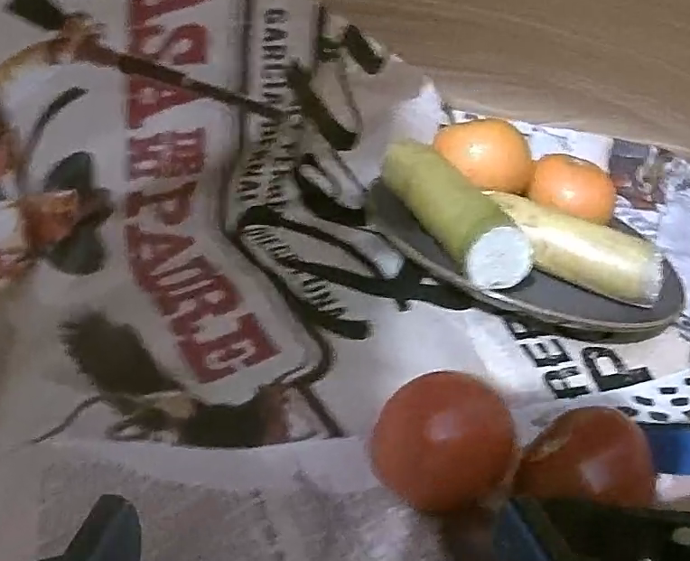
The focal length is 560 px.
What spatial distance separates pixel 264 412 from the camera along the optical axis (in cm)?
19.9

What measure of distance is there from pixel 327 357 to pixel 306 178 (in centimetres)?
12.9

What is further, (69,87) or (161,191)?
(161,191)

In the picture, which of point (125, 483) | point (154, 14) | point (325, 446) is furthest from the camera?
point (154, 14)

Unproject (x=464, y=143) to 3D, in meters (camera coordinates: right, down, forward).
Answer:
(0.071, -0.082, 0.318)

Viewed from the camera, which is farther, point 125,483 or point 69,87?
point 69,87

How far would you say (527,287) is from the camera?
0.922 ft

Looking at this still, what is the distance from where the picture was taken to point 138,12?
21.3 cm

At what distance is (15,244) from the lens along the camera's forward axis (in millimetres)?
214

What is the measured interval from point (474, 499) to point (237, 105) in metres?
0.202

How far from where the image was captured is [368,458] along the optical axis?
19.0cm

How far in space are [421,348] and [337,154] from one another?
14.6 cm

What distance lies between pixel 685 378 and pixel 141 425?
265 mm

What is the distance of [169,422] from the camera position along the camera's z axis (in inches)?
7.15

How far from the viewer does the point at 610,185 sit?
1.094 feet

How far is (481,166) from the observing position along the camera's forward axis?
0.315 m

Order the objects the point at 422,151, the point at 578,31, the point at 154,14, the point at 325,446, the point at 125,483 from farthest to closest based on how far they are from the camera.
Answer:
1. the point at 578,31
2. the point at 422,151
3. the point at 154,14
4. the point at 325,446
5. the point at 125,483

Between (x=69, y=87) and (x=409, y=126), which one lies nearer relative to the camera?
(x=69, y=87)

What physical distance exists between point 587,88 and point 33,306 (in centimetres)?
45.8

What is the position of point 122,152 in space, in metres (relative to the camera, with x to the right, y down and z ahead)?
(-0.102, -0.062, 0.240)

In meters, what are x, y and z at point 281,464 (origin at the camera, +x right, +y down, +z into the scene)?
(-0.021, 0.062, 0.179)

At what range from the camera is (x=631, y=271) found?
0.876 feet

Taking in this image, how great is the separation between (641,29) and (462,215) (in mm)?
333
